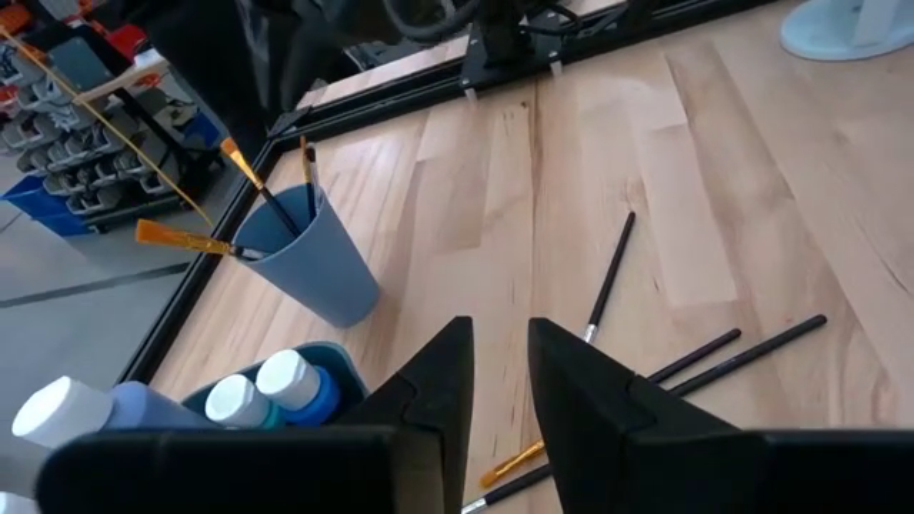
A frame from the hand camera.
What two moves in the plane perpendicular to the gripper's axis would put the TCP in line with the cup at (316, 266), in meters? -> Left by 0.118 m, then down by 0.065 m
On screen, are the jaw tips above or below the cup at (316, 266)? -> Below
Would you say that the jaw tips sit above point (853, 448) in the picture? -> Yes
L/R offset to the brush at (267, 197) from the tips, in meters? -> Left by 0.166 m
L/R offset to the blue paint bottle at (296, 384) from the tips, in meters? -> Left by 0.096 m
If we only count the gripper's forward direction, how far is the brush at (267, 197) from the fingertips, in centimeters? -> About 26.7 cm
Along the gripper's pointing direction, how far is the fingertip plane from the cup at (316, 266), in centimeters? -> About 22.3 cm
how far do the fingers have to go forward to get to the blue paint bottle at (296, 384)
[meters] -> About 0.107 m
